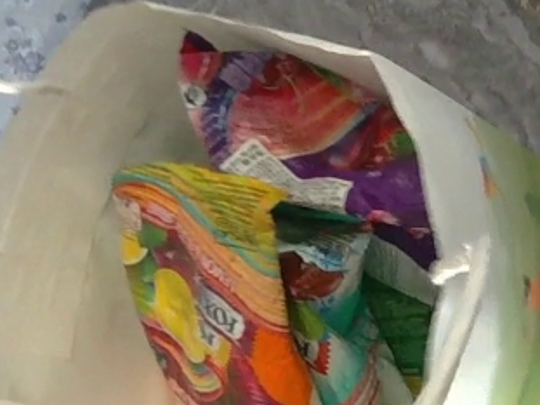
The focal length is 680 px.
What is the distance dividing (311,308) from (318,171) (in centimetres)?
4.7

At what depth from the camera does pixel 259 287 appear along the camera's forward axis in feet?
0.72

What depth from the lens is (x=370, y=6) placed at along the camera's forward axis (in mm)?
538

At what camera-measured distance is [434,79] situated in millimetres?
480

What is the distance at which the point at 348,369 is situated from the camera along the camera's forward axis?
219 millimetres

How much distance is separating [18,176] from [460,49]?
12.31 inches

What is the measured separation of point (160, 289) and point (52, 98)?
0.299ft

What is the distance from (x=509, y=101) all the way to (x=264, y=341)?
0.29 m

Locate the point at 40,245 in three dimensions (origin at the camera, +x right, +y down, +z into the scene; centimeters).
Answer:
(-9.5, 1.8, 30.5)

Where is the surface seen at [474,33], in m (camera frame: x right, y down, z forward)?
(0.146, -0.121, 0.468)

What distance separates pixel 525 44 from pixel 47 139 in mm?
311

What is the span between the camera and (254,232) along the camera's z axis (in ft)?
0.73

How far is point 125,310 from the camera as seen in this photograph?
32.1cm

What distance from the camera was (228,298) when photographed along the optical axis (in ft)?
0.76

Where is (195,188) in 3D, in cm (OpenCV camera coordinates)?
(-2.5, -0.5, 24.6)

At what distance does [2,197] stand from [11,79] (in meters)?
0.54

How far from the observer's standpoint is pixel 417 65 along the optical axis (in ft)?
1.62

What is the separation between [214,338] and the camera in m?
0.24

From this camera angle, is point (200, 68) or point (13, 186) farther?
point (13, 186)

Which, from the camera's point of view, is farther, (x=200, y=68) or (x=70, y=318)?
(x=70, y=318)

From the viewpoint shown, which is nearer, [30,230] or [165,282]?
[165,282]
